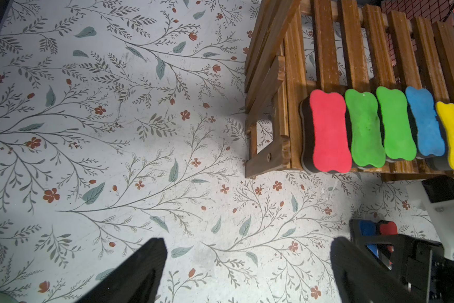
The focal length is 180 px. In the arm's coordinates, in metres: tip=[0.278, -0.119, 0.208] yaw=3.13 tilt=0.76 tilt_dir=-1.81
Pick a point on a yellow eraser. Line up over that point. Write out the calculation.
Yellow eraser: pixel (453, 115)
Where the gripper would land: (220, 214)
Error right in the picture: about 0.230 m
Error up in the picture: about 0.101 m
Picture right, in the arm's axes = (cos(yaw), sin(yaw)) = (cos(3.13), sin(3.13)) = (-1.000, 0.012)
Picture up, in the arm's axes = (-sin(yaw), cos(yaw)) = (-0.012, -1.000)
Move = error right * picture right + error up * picture up = 0.230 * (-1.000, 0.012) + 0.101 * (-0.012, -1.000) = (-0.231, -0.098) m
Target = tip + move = (0.278, -0.119) + (-0.231, -0.098) = (0.047, -0.217) m
Distance to move = sqrt((-0.231)^2 + (-0.098)^2) = 0.251 m
Lined up before the move (within 0.02 m)? 0.251 >= 0.02, so no
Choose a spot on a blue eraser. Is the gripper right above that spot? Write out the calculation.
Blue eraser: pixel (429, 139)
Where the gripper would land: (220, 214)
Error right in the picture: about 0.194 m
Error up in the picture: about 0.075 m
Picture right, in the arm's axes = (cos(yaw), sin(yaw)) = (cos(3.13), sin(3.13)) = (-1.000, 0.012)
Picture up, in the arm's axes = (-sin(yaw), cos(yaw)) = (-0.012, -1.000)
Move = error right * picture right + error up * picture up = 0.194 * (-1.000, 0.012) + 0.075 * (-0.012, -1.000) = (-0.195, -0.073) m
Target = tip + move = (0.278, -0.119) + (-0.195, -0.073) = (0.083, -0.192) m
Distance to move = sqrt((-0.195)^2 + (-0.073)^2) = 0.208 m
Lined up (within 0.02 m)? 0.208 >= 0.02, so no
